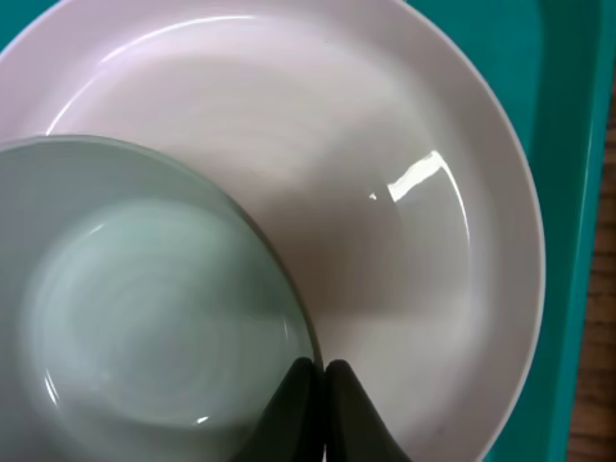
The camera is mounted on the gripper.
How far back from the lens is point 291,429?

Point 291,429 sits about 6.3 cm away.

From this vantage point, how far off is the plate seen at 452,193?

13.2 cm, roughly.

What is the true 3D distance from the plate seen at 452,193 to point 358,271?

approx 3.9 cm

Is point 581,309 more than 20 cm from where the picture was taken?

no

